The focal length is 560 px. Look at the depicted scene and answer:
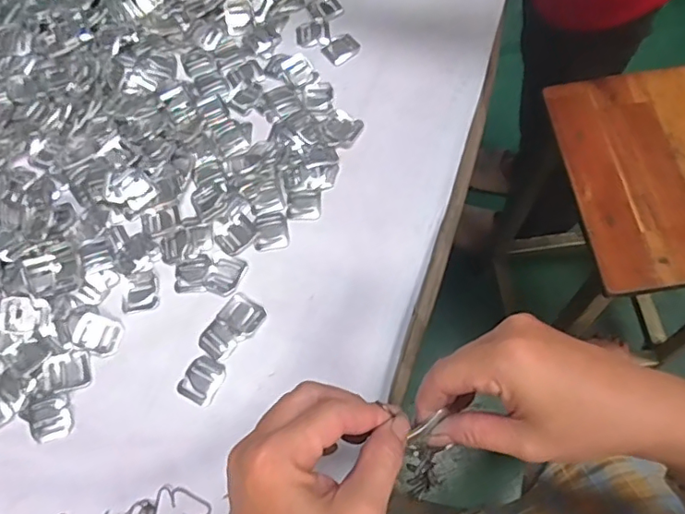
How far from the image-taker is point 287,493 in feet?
0.788

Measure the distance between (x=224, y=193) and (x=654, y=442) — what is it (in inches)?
15.52

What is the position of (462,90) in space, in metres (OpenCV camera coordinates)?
(0.116, -0.160, 0.535)

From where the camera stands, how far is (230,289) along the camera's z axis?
47.7 cm

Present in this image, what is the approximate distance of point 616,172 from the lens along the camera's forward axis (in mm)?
673

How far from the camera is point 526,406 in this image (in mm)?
255

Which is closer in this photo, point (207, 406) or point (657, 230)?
point (207, 406)

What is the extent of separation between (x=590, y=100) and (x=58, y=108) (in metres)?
0.624

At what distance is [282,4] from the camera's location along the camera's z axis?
603mm

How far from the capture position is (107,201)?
520 millimetres

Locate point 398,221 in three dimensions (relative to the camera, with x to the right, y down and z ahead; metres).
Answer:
(0.050, -0.031, 0.493)

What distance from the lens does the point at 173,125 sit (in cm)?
54.6

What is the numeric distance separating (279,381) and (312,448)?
0.191m

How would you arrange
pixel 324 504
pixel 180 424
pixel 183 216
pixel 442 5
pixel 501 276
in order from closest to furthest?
pixel 324 504, pixel 180 424, pixel 183 216, pixel 442 5, pixel 501 276

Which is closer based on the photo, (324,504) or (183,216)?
(324,504)

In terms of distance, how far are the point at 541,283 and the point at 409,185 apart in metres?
0.703

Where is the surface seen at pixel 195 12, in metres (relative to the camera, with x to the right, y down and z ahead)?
(-0.153, -0.256, 0.601)

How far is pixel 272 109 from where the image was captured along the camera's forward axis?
550 millimetres

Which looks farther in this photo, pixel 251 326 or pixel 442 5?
pixel 442 5

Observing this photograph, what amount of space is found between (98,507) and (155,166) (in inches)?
11.39

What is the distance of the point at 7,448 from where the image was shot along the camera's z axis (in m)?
0.442

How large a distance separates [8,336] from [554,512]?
1.643 ft

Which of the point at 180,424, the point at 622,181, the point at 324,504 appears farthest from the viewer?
the point at 622,181
